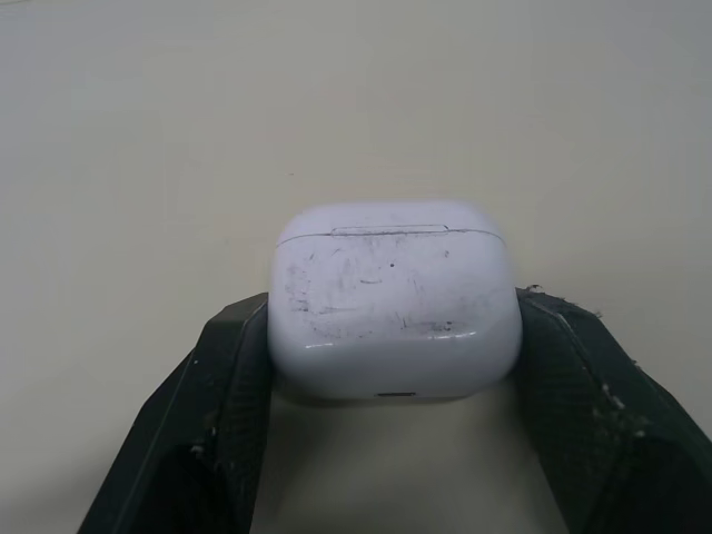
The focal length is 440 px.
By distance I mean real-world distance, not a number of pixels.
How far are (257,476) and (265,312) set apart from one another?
0.029 meters

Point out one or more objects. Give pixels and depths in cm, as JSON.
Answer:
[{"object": "earbud case", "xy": [395, 302], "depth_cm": 7.8}]

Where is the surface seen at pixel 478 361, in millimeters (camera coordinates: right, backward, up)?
(21, -77, -16)

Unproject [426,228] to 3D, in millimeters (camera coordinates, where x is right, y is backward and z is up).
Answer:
(14, -87, 8)

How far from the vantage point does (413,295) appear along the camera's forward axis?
0.258 ft

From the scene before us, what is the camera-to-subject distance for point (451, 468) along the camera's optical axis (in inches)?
3.39

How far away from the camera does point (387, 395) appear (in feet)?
0.274

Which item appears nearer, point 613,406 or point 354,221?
point 613,406

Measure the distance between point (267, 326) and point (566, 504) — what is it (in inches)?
2.33

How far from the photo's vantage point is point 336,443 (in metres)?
0.089

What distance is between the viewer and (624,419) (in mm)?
59

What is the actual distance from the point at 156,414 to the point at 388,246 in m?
0.049

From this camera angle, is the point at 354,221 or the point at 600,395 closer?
the point at 600,395

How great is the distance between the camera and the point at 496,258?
3.33 inches

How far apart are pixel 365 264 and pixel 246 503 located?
1.75 inches

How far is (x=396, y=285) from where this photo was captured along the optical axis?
0.262 ft

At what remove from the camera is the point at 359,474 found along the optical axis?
8.6 cm

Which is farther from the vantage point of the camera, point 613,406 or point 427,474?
point 427,474
